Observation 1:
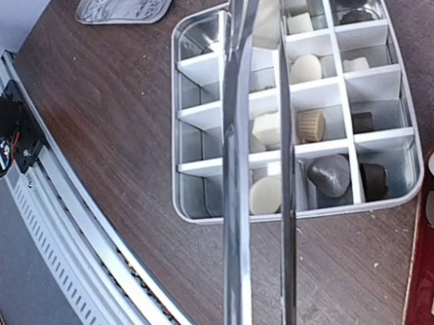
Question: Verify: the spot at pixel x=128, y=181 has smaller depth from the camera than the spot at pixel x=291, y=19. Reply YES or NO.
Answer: NO

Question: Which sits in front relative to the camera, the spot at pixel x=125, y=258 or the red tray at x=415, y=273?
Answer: red tray at x=415, y=273

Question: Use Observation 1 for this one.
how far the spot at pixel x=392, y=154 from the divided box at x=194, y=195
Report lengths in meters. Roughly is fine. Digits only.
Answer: 0.16

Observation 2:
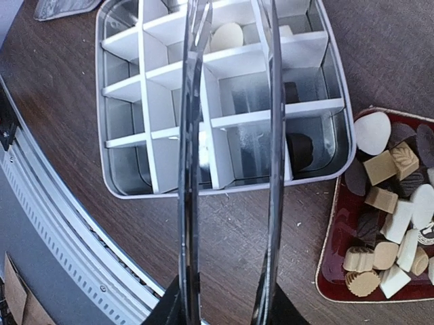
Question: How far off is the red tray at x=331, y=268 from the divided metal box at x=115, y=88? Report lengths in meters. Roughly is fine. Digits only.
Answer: 0.24

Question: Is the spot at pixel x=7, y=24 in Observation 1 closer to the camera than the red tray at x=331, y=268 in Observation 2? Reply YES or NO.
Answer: NO

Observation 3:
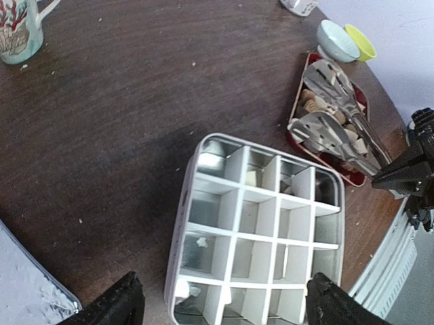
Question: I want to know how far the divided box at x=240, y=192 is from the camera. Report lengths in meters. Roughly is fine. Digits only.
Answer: 0.21

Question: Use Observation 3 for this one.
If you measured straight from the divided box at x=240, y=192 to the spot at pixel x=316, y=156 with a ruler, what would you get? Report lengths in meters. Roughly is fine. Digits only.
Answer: 0.16

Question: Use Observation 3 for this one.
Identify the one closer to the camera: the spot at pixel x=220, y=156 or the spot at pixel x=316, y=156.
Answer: spot at pixel x=220, y=156

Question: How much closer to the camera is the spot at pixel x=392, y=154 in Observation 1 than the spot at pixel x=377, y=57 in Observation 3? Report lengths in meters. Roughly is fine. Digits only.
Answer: 0.28

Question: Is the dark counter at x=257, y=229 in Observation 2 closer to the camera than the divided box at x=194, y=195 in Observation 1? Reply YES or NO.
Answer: YES

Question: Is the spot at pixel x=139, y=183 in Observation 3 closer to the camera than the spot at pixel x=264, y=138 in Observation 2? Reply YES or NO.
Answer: NO

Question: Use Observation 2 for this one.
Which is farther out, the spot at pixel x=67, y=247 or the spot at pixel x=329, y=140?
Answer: spot at pixel x=67, y=247

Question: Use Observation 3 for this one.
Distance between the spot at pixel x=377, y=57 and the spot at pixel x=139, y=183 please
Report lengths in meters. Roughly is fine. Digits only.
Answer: 0.71

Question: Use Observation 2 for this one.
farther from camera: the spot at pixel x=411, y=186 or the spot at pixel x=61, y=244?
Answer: spot at pixel x=61, y=244

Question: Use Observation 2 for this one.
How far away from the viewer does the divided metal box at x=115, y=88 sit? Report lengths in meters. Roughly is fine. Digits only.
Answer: 0.17

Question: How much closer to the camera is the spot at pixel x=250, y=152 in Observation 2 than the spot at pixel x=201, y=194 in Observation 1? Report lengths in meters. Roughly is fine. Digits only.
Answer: 0.10

